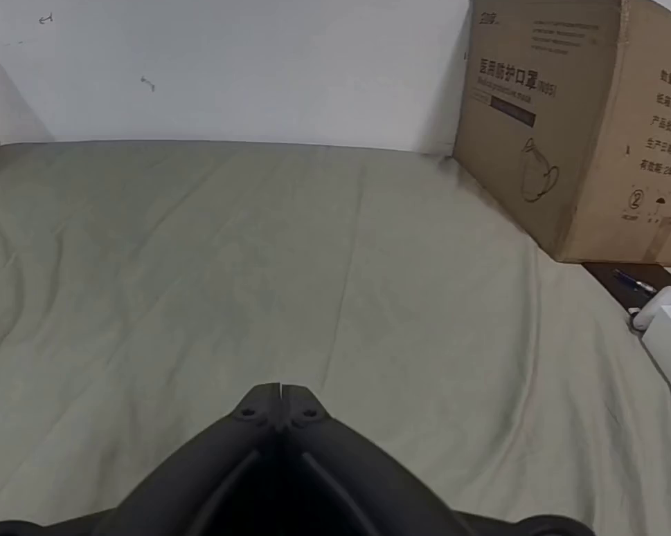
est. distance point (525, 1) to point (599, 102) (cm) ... 35.1
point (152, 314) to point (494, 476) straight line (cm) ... 40.6
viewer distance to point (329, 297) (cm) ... 51.2
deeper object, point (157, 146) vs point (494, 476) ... point (157, 146)
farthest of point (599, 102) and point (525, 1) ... point (525, 1)
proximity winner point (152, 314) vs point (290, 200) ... point (152, 314)
